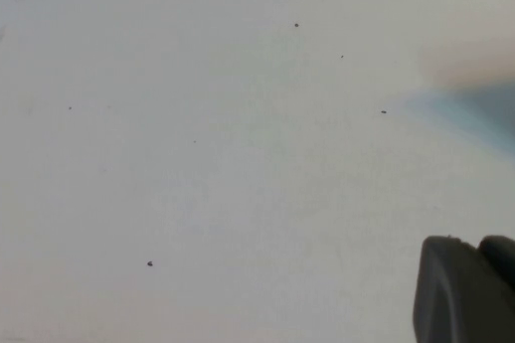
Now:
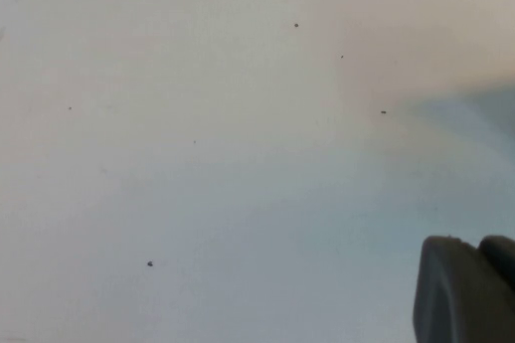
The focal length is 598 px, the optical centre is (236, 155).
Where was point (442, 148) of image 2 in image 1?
[442, 147]
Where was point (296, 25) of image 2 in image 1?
[296, 25]
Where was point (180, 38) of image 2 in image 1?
[180, 37]
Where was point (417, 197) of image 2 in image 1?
[416, 196]
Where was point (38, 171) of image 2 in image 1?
[37, 171]
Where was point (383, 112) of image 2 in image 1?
[383, 112]
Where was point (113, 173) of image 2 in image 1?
[113, 173]
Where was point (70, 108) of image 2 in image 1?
[69, 108]
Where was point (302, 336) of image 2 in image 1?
[301, 336]
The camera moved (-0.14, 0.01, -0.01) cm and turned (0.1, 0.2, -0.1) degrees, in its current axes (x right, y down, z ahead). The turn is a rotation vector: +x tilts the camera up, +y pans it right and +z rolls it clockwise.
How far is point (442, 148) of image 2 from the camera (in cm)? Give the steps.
Same point in image 1: (442, 147)
Lens distortion: small
Corrected for the turn = (442, 147) rotated by (-0.1, -0.2, 0.1) degrees = (440, 148)
Shift in x = 440 − 442 = -2 px, too small to triangulate
Estimated depth ≈ 30.3 cm
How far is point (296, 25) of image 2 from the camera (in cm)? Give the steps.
Same point in image 1: (296, 25)
Lens distortion: small
Corrected for the turn = (296, 25) rotated by (-0.1, -0.2, 0.1) degrees = (294, 26)
Shift in x = 294 − 296 = -2 px, too small to triangulate
Estimated depth ≈ 39.0 cm
